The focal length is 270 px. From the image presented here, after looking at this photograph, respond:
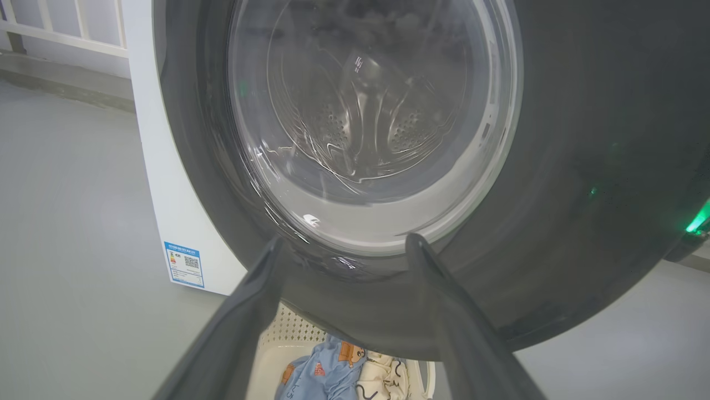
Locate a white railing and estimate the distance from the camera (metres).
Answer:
(66, 40), 1.080 metres

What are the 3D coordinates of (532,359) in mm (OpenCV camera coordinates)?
(431, 351, 651)

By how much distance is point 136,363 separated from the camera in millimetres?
438

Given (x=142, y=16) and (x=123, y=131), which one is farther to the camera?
(x=123, y=131)

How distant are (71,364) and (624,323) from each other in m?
1.395

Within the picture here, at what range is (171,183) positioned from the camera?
41.6 centimetres

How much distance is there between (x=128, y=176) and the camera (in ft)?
2.699

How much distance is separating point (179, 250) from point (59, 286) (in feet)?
0.858

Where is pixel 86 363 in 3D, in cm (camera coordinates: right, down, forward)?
(-43.7, 24.0, 41.8)

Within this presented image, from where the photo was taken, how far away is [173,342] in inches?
18.87

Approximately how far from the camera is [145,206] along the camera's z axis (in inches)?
28.82

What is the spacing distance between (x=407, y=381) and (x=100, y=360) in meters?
0.504

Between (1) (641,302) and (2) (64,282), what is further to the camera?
(1) (641,302)

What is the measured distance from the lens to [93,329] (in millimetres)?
459

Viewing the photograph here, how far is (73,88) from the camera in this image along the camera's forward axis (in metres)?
1.096

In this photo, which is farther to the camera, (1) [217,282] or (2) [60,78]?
(2) [60,78]

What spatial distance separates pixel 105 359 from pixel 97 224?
1.230 ft

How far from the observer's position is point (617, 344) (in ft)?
2.476
